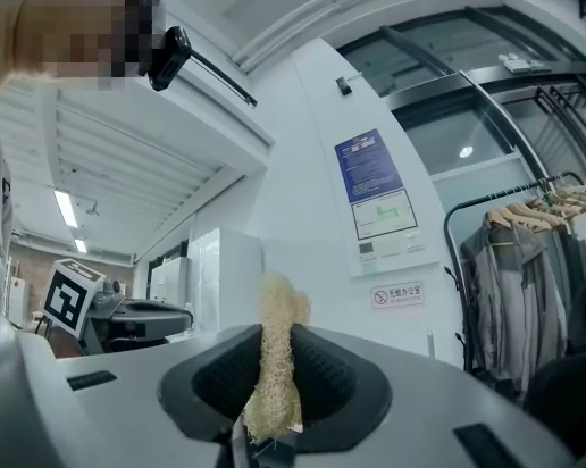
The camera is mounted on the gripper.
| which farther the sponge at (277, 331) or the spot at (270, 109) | The spot at (270, 109). |
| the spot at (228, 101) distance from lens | 109.5 centimetres. |
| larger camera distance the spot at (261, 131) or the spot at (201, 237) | The spot at (261, 131). |
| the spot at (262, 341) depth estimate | 9.2 centimetres. |
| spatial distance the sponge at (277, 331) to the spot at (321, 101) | 171.9 centimetres. |
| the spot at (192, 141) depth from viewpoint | 109.2 centimetres. |
